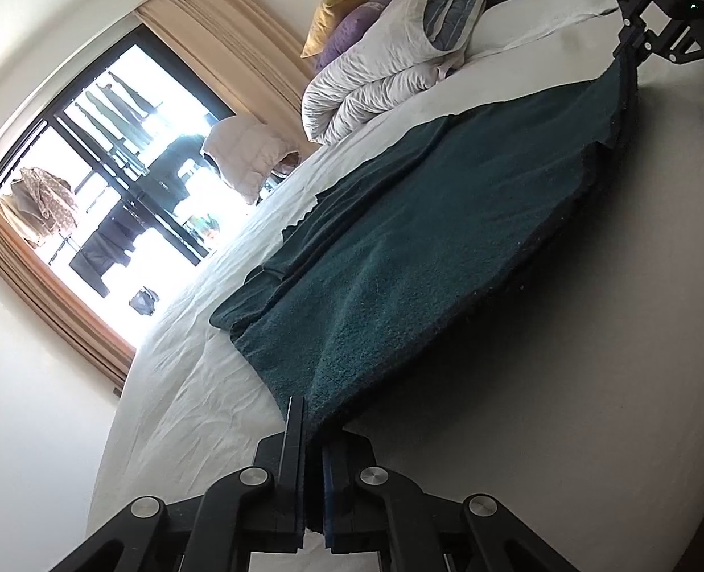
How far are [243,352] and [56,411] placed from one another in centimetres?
177.4

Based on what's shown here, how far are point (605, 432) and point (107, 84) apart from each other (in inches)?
153.78

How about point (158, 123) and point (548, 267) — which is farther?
point (158, 123)

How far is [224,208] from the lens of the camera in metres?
3.226

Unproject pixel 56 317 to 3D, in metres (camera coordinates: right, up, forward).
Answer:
(-2.107, -0.175, 1.892)

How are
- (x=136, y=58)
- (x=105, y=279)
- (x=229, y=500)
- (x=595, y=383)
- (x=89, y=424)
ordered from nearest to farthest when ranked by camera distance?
(x=229, y=500) < (x=595, y=383) < (x=89, y=424) < (x=136, y=58) < (x=105, y=279)

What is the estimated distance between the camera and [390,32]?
1052mm

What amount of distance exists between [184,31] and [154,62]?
17.37 inches

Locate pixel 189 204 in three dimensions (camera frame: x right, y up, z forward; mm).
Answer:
(-1522, 805, 3068)

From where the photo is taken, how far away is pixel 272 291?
487mm

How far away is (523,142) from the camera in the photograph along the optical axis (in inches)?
12.78

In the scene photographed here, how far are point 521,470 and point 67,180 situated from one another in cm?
404.1

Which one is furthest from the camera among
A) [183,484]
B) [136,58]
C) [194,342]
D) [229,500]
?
[136,58]

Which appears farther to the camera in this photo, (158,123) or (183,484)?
(158,123)

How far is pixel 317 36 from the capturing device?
145.2cm

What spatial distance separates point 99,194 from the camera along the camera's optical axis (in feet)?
9.270

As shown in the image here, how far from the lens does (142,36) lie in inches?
84.12

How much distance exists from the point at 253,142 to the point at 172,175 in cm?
110.2

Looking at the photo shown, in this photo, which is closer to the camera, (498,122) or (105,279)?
(498,122)

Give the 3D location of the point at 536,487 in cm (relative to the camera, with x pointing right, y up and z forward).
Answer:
(8.1, -8.1, 11.7)

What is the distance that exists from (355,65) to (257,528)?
1527mm

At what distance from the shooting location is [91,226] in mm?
2903

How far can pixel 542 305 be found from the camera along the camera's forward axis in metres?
0.186
